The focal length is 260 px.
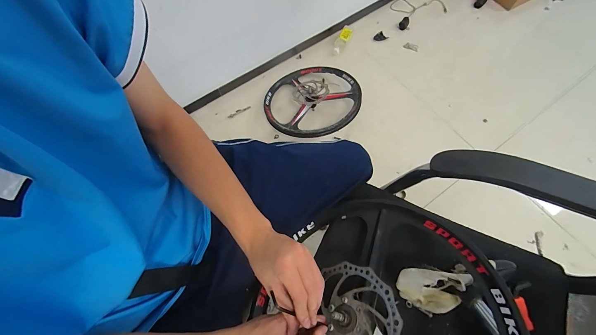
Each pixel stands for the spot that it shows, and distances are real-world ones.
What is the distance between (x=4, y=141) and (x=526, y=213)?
1349mm

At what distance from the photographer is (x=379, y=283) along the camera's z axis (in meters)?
0.376

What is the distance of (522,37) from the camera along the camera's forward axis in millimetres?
1408

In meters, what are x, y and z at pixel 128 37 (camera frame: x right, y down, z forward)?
(-0.172, -0.132, 0.264)

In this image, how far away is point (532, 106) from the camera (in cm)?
136.4

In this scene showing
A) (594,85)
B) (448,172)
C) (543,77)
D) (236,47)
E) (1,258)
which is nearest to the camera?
(1,258)

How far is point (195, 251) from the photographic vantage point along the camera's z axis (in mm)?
429

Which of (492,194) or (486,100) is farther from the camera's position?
(486,100)

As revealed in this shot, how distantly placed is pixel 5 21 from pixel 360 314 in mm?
455

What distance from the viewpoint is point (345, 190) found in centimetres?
52.2

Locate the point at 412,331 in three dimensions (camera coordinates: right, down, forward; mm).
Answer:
(201, 288, 456)

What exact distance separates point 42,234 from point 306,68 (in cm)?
118.5

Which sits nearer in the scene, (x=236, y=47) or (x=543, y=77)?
(x=236, y=47)

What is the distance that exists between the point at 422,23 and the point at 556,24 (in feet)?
2.293

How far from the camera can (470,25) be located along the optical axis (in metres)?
1.438

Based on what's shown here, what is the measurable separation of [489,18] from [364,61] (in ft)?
2.580

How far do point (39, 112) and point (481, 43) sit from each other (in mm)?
1883

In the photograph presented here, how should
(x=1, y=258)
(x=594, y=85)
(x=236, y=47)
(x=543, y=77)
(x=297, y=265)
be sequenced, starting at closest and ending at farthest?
(x=1, y=258) < (x=297, y=265) < (x=236, y=47) < (x=594, y=85) < (x=543, y=77)

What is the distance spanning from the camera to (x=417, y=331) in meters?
0.454

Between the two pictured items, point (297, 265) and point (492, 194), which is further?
point (492, 194)

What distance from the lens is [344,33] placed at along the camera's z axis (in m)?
1.305

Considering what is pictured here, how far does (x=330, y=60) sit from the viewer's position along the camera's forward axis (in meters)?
1.309

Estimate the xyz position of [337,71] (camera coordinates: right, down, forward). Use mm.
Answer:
(181, -441, 1191)
